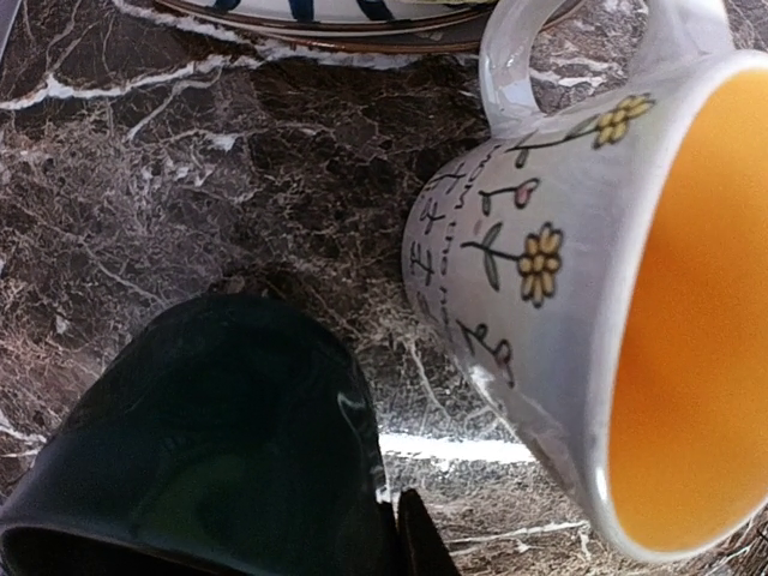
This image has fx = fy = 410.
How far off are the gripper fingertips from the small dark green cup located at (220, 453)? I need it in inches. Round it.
Estimated at 2 inches.
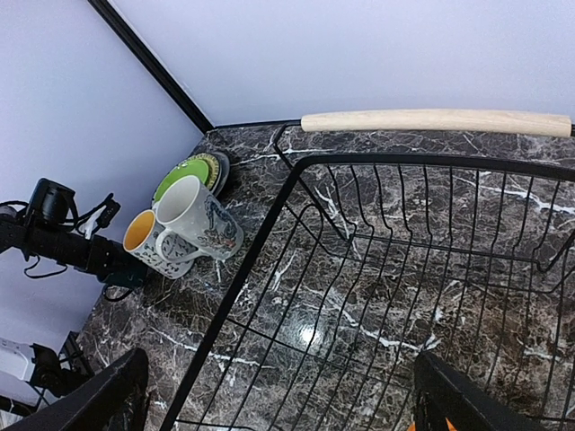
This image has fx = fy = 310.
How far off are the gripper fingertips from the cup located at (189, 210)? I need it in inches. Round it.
Estimated at 14 inches.
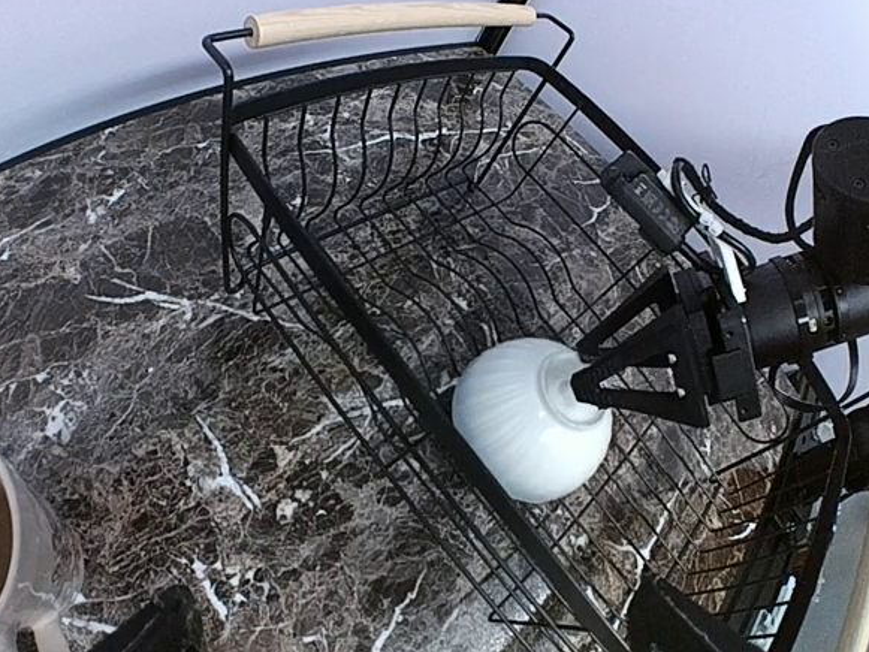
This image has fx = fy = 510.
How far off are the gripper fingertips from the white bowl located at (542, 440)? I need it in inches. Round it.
Estimated at 9 inches.
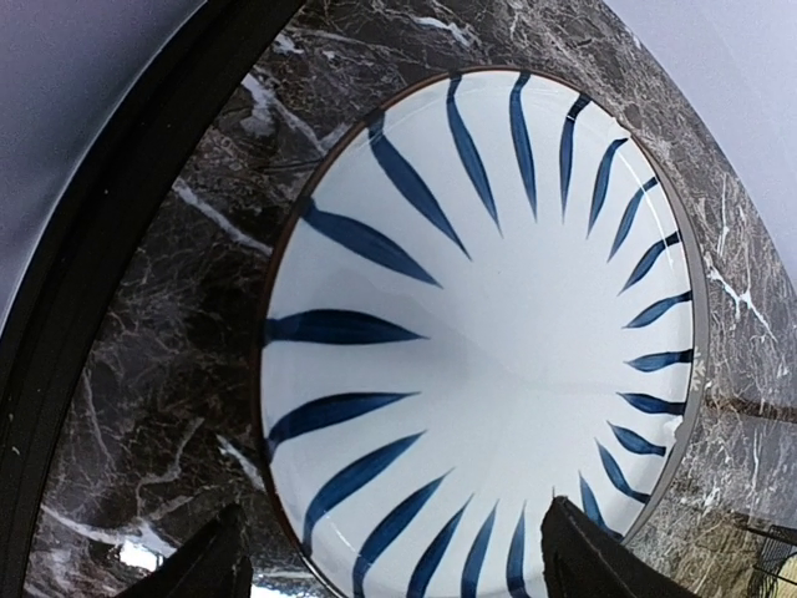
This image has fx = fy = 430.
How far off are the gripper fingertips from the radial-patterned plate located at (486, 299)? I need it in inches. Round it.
Estimated at 3 inches.
